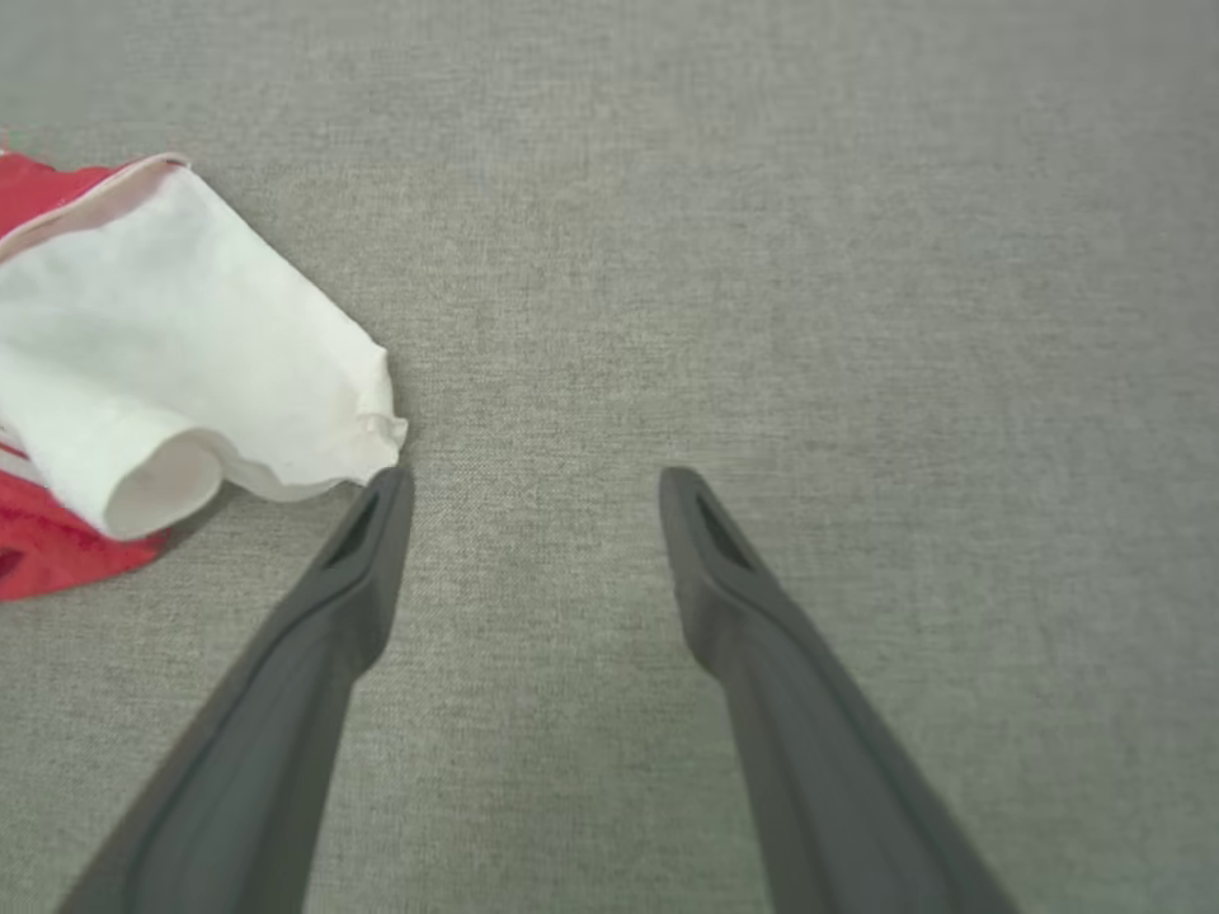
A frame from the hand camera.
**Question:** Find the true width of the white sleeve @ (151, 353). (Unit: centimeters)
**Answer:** 9.8 cm.

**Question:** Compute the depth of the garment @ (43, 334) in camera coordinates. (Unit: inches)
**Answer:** 5.5 in.

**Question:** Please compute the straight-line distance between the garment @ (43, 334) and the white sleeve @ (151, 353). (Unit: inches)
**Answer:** 0.9 in.

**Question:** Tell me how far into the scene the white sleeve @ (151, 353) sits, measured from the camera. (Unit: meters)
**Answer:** 0.156 m.

